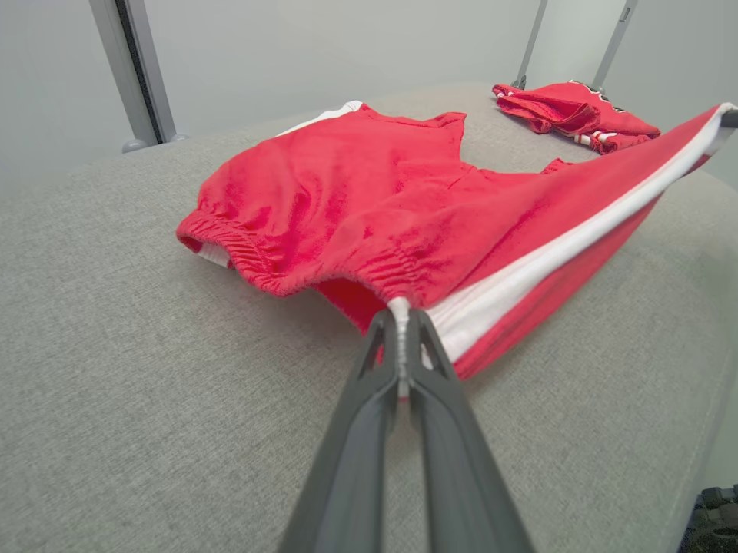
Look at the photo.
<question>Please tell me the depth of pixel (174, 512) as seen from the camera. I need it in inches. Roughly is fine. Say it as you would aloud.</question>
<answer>Six inches.</answer>
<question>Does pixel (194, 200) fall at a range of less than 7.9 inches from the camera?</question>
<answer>No.</answer>
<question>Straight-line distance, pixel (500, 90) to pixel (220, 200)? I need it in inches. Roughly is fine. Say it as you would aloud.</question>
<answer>Nineteen inches.</answer>
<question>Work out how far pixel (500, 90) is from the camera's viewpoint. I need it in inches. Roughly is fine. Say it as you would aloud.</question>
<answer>Twenty-one inches.</answer>
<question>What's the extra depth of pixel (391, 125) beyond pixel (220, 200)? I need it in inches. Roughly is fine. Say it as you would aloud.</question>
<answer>Six inches.</answer>
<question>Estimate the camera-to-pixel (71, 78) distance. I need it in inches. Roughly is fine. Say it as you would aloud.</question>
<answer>Twenty-two inches.</answer>
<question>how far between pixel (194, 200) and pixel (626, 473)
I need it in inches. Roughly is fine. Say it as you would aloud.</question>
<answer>Thirteen inches.</answer>
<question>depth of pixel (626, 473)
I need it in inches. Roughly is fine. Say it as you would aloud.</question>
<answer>Seven inches.</answer>
